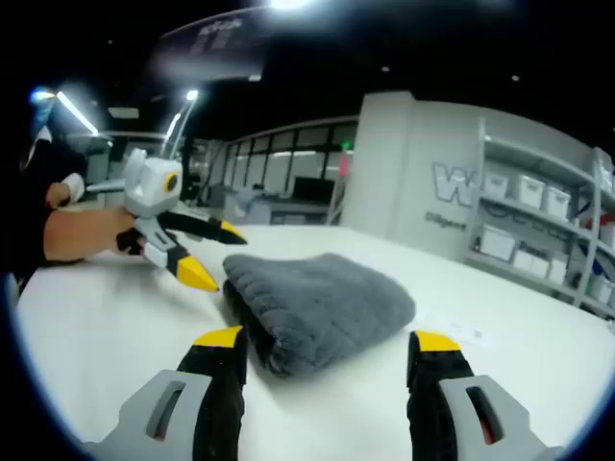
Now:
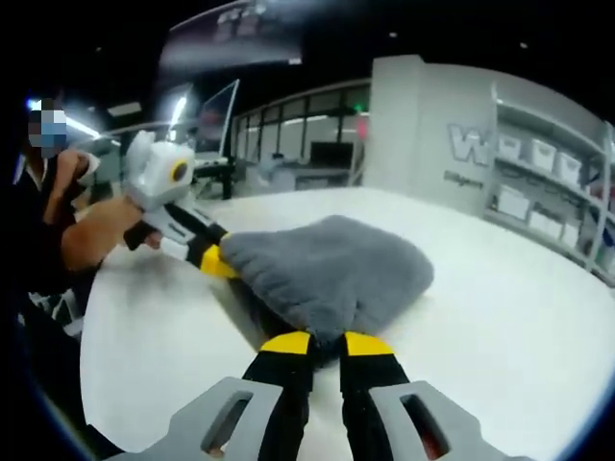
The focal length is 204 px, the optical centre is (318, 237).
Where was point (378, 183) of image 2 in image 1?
[357, 223]
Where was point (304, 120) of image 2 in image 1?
[291, 154]
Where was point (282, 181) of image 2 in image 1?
[258, 213]
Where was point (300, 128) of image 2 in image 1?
[287, 161]
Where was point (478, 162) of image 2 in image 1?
[462, 203]
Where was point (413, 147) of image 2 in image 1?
[396, 187]
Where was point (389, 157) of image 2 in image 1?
[370, 196]
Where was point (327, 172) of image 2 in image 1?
[305, 208]
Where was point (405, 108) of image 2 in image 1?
[391, 146]
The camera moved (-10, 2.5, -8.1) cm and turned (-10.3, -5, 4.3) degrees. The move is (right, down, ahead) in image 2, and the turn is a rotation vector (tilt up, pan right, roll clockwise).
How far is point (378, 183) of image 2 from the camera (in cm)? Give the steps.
Match in image 1: (357, 223)
Lens distortion: small
Without the rotation = (357, 223) rotated by (10.3, 5, -4.3) degrees = (375, 181)
Disparity in x = 375 - 378 = -3 px, too small to triangulate
Depth by eye ≈ 265.0 cm
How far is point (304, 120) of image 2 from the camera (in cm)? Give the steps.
Match in image 1: (291, 154)
Lens distortion: too large to triangulate
Depth by eye ≈ 393.1 cm
